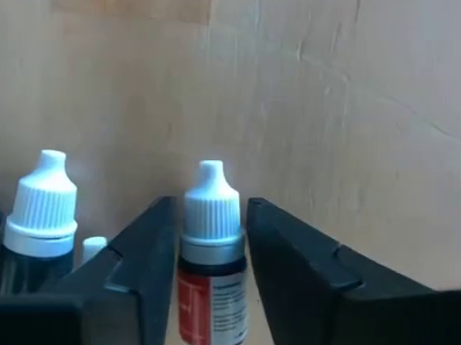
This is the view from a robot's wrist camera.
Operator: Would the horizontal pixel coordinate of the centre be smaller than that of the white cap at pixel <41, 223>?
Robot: no
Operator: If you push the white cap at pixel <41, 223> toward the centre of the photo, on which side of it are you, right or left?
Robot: left
